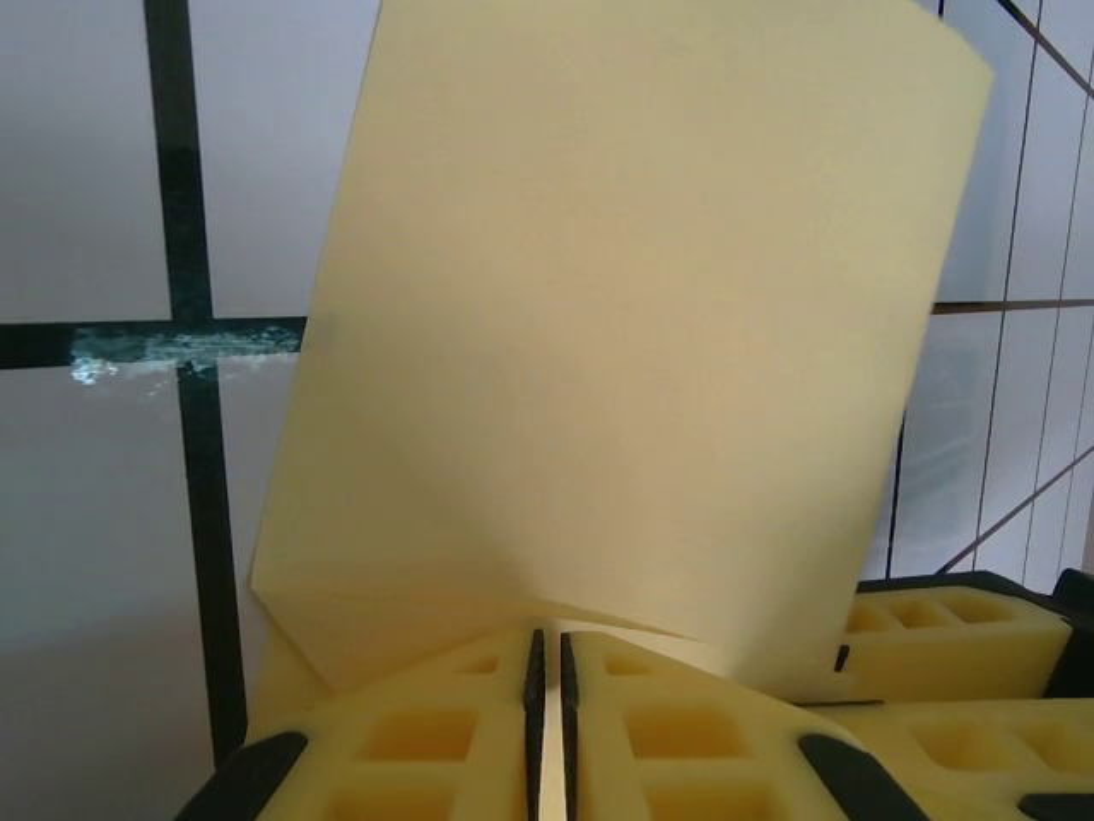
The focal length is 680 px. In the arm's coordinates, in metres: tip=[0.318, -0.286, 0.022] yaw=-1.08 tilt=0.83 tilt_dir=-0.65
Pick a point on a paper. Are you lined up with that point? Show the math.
Paper: pixel (633, 342)
Spot straight below the gripper: (508, 637)
Gap right in the picture ≈ 0.023 m
Gap up in the picture ≈ 0.042 m
Picture right, in the arm's axes = (cos(yaw), sin(yaw)) = (cos(-1.08), sin(-1.08)) = (0.471, -0.882)
Picture up, in the arm's axes = (-sin(yaw), cos(yaw)) = (0.882, 0.471)
Move = gap right · picture right + gap up · picture up = 0.023 · (0.471, -0.882) + 0.042 · (0.882, 0.471) = (0.048, -0.001) m
New position = tip + move = (0.318, -0.286) + (0.048, -0.001) = (0.366, -0.287) m
Distance to move = √(0.048² + (-0.001)²) = 0.048 m
Lined up (within 0.02 m)? 0.048 ≥ 0.02, so no
